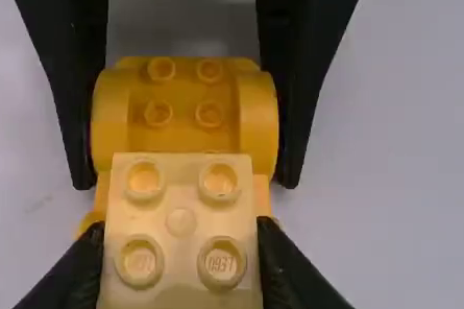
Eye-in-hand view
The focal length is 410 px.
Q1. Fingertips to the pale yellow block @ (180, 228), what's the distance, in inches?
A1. About 0.5 in straight-line.

